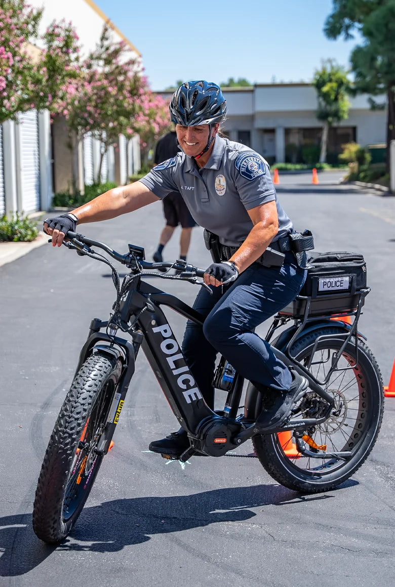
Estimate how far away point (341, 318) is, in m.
5.418
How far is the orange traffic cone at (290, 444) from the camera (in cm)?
429.3
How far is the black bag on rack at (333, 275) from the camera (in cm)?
403.5
